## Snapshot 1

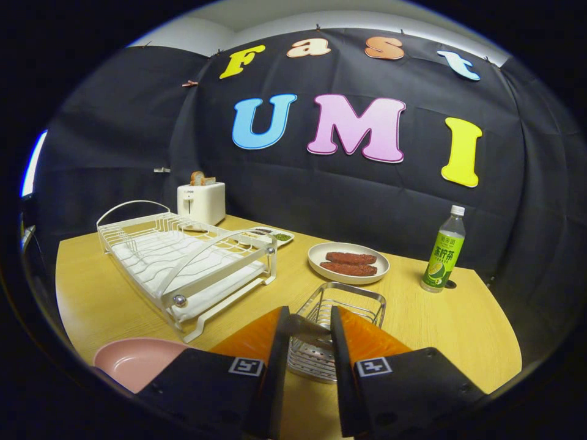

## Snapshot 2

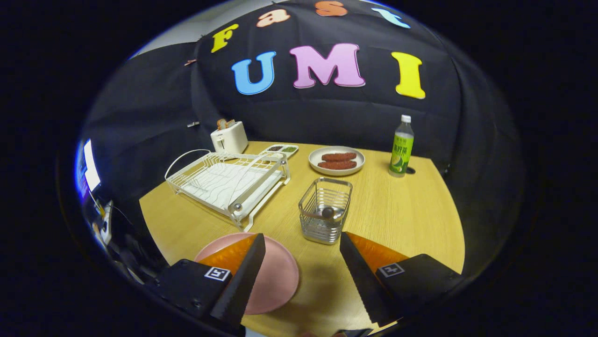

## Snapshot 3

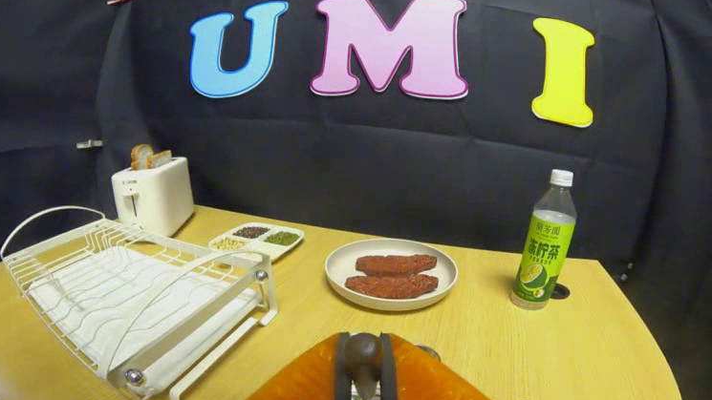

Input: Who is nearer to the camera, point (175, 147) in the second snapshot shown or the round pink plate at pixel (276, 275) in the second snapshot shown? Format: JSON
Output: {"estimate": "round pink plate at pixel (276, 275) in the second snapshot shown"}
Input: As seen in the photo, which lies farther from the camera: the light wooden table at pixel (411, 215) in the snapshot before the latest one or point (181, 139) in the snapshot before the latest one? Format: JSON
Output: {"estimate": "point (181, 139) in the snapshot before the latest one"}
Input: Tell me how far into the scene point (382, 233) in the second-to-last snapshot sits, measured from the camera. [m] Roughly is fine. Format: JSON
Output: {"estimate_m": 0.26}
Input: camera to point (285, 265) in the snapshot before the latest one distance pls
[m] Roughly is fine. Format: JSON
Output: {"estimate_m": 0.22}
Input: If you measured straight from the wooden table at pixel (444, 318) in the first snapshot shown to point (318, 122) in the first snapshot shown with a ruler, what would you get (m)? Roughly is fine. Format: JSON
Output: {"estimate_m": 0.74}
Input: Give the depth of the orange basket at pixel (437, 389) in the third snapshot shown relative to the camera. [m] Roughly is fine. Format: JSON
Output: {"estimate_m": 0.09}
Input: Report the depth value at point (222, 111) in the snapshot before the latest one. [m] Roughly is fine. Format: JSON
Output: {"estimate_m": 0.84}
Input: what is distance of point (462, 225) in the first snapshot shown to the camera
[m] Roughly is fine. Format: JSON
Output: {"estimate_m": 0.29}
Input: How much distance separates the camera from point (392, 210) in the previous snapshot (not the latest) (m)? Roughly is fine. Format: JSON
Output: {"estimate_m": 0.31}
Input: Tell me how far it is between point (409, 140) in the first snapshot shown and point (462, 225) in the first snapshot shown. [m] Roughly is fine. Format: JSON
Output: {"estimate_m": 0.41}
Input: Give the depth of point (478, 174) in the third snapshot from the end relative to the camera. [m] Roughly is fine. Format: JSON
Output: {"estimate_m": 0.46}
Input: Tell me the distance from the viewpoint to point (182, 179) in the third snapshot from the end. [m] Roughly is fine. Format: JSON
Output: {"estimate_m": 0.94}
